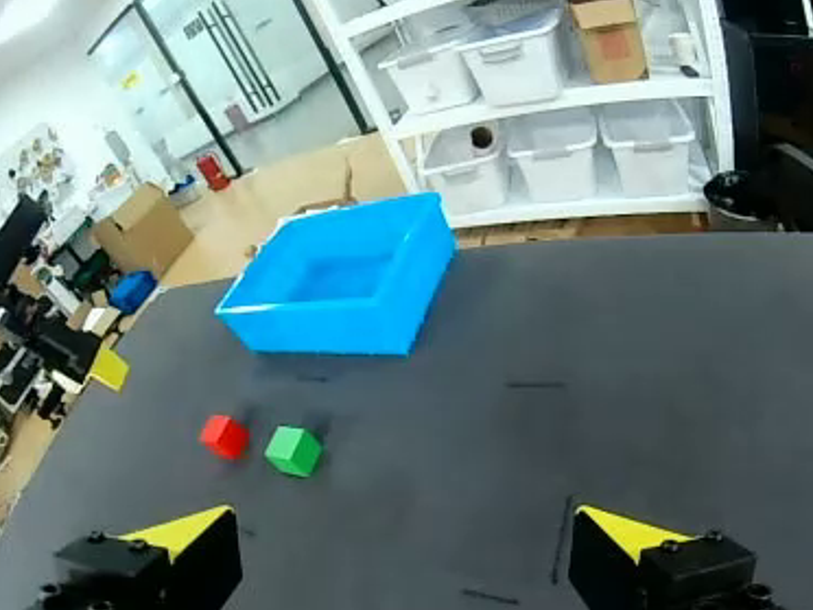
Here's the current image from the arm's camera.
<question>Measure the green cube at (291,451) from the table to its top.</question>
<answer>Around 2.7 centimetres</answer>
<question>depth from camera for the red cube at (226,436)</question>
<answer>Around 40.3 centimetres</answer>
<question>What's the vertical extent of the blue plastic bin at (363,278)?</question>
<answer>Around 7.2 centimetres</answer>
